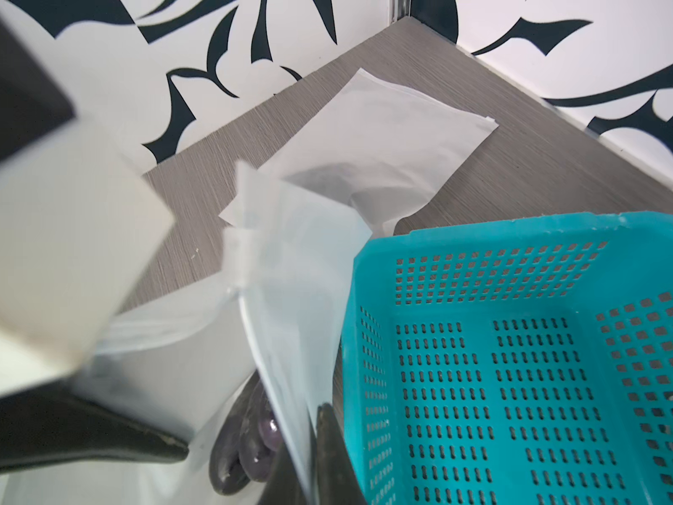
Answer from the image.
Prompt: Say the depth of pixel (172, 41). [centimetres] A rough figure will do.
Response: 44 centimetres

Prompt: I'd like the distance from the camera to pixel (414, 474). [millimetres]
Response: 263 millimetres

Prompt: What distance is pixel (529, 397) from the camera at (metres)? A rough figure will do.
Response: 0.27 metres

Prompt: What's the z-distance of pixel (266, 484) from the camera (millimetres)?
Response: 60 millimetres

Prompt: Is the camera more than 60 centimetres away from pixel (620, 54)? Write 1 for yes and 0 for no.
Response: 0

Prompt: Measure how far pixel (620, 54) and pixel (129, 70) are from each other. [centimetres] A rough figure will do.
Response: 67 centimetres

